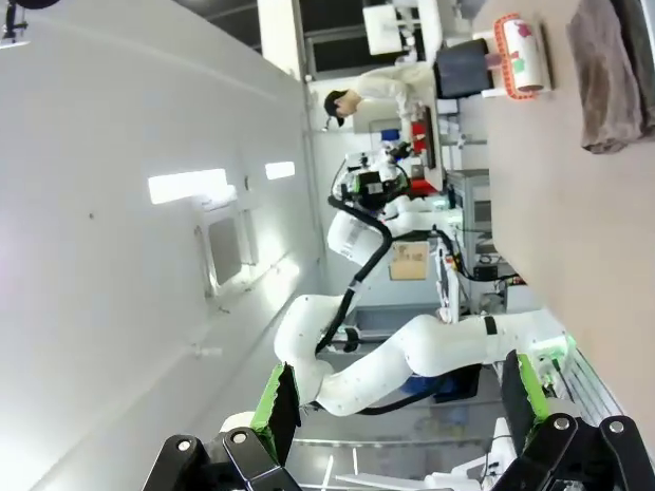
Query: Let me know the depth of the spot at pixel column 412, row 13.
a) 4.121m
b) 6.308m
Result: a
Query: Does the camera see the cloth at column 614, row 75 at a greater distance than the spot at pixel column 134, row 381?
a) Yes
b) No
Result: b
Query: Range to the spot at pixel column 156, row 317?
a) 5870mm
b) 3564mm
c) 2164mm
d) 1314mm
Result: c
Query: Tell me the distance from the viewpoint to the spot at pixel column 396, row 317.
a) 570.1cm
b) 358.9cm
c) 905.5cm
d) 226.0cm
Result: a
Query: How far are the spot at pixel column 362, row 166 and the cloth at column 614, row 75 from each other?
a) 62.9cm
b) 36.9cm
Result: a
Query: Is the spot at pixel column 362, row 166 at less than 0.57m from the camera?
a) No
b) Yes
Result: a
